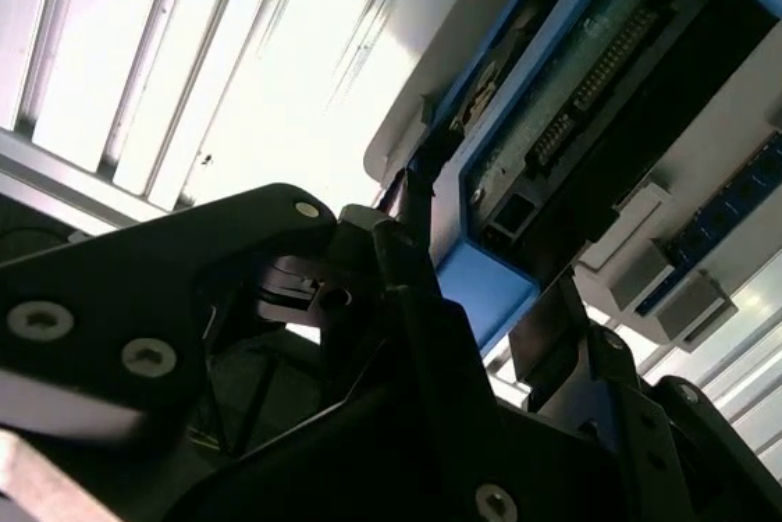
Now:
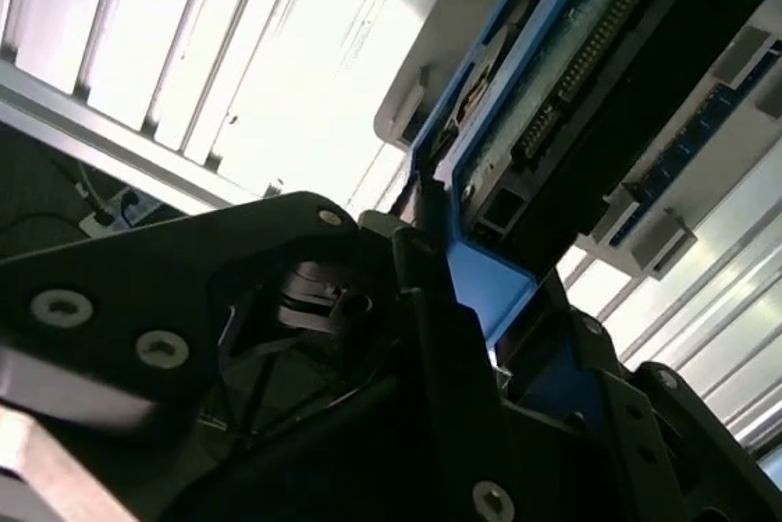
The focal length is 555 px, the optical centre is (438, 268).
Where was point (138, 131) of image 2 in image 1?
[94, 173]
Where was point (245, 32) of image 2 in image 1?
[218, 59]
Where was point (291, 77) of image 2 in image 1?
[273, 112]
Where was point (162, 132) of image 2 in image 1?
[122, 174]
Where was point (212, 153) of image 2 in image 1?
[182, 197]
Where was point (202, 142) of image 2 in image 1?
[170, 185]
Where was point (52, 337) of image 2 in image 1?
on the gripper
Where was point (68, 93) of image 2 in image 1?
[9, 129]
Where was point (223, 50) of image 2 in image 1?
[192, 80]
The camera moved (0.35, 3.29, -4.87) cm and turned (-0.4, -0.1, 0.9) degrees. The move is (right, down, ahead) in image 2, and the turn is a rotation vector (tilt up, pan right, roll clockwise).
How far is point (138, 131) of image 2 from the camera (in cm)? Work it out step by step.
Same point in image 1: (94, 173)
Lens distortion: small
Without the rotation = (94, 173) rotated by (0.4, 0.1, -0.9) degrees = (93, 175)
Disparity in x = 93 − 138 = -45 px
Pixels from centre = 93 − 438 = -345 px
Depth = (focal length × move right − pixels from centre × move ahead) ÷ disparity = (555 × 0.35 − (-345) × (-4.87)) ÷ (-45) = (194.25 − 1680.15) ÷ (-45) = -1485.9 ÷ (-45) = 33.0 cm
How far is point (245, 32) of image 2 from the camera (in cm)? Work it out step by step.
Same point in image 1: (218, 59)
Lens distortion: small
Without the rotation = (218, 59) rotated by (0.4, 0.1, -0.9) degrees = (215, 58)
Disparity in x = 215 − 245 = -30 px
Pixels from centre = 215 − 438 = -223 px
Depth = (focal length × move right − pixels from centre × move ahead) ÷ disparity = (555 × 0.35 − (-223) × (-4.87)) ÷ (-30) = (194.25 − 1086.01) ÷ (-30) = -891.76 ÷ (-30) = 29.7 cm
